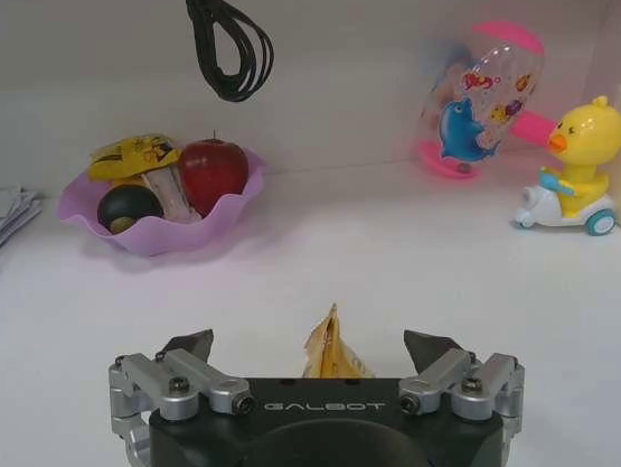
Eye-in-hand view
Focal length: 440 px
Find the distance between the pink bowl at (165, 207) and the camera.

Along the camera's viewing axis, the pink bowl at (165, 207) is 45.3 cm out.

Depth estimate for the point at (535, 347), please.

In camera coordinates, the point at (535, 347) has a depth of 31.0 cm.

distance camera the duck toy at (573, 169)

The z-distance from the camera to the duck toy at (573, 169) is 41.3 cm.

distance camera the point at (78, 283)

The distance from the camera to the point at (78, 283) is 39.7 cm.

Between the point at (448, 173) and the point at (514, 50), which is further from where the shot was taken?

Of the point at (514, 50) and the point at (448, 173), the camera is farther from the point at (448, 173).

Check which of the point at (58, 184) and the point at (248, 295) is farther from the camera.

Comparing how far the point at (58, 184) and the point at (248, 295) are from the camera, the farther is the point at (58, 184).

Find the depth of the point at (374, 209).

The point at (374, 209) appears at a camera distance of 49.3 cm.

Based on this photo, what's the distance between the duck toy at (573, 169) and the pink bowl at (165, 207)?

As the crow flies, the duck toy at (573, 169) to the pink bowl at (165, 207) is 39.6 cm.

